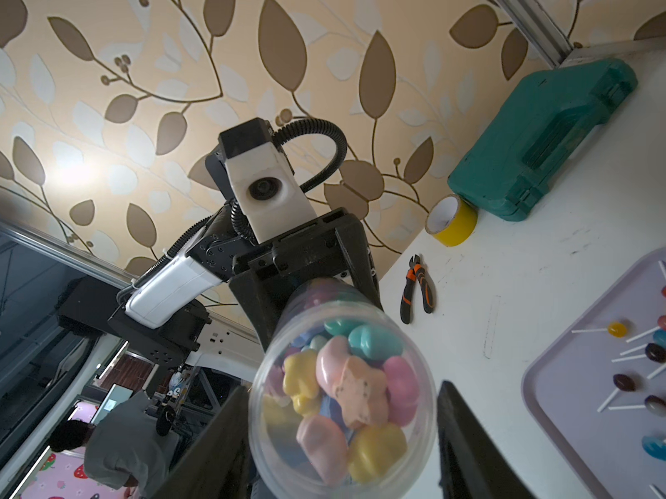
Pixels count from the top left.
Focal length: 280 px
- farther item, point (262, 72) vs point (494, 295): point (262, 72)
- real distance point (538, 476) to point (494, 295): 8.1 in
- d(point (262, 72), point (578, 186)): 23.4 in
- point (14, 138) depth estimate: 25.2 in
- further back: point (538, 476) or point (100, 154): point (100, 154)
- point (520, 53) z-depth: 22.7 in
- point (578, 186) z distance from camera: 15.2 in
